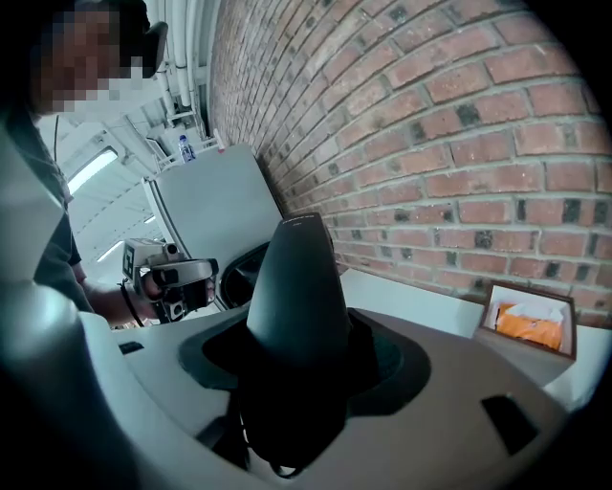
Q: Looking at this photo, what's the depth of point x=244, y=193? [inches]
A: Approx. 26.4 in
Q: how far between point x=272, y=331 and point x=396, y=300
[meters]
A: Approx. 0.441 m
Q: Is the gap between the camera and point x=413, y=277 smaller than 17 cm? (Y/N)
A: N
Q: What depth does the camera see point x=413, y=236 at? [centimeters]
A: Approx. 32.3 cm
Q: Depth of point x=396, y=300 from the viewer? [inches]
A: Approx. 14.7 in
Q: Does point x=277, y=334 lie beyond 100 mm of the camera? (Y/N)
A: N
